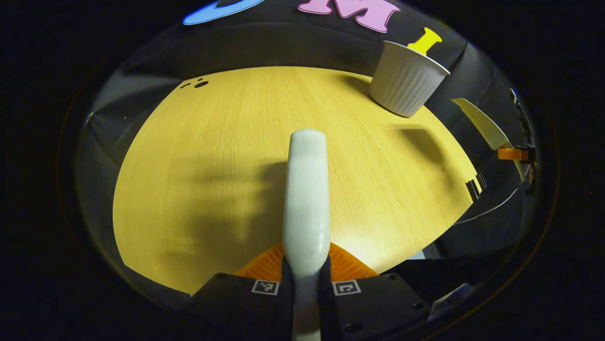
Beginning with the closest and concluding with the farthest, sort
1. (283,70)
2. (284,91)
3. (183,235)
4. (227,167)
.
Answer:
(183,235) < (227,167) < (284,91) < (283,70)

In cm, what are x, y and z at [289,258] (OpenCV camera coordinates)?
(-0.9, 7.3, 9.4)

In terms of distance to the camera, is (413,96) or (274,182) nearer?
(274,182)

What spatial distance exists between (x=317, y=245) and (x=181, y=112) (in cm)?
43.4

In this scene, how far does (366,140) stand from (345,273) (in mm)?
264

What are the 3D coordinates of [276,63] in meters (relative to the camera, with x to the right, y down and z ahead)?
(-0.111, -0.512, 0.491)

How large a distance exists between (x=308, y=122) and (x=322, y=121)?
0.097 feet

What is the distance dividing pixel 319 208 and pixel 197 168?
199 mm

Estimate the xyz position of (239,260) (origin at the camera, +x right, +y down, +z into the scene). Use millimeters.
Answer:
(-74, 120, 140)

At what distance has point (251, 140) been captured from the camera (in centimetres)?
24.2

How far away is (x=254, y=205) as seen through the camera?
183 millimetres

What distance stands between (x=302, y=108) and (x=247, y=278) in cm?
33.1

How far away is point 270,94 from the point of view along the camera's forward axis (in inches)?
13.11

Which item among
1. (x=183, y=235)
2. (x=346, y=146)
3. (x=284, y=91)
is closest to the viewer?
(x=183, y=235)

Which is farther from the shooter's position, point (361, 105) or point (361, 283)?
point (361, 105)

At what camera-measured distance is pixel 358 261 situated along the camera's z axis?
0.299 ft

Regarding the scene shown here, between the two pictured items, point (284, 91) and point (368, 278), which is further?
point (284, 91)

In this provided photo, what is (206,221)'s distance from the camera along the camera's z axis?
0.527ft

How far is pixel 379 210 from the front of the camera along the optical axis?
0.648 ft

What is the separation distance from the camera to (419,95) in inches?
11.13

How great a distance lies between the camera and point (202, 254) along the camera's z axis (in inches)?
5.29

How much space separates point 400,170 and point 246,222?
0.894ft

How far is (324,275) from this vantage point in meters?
0.078
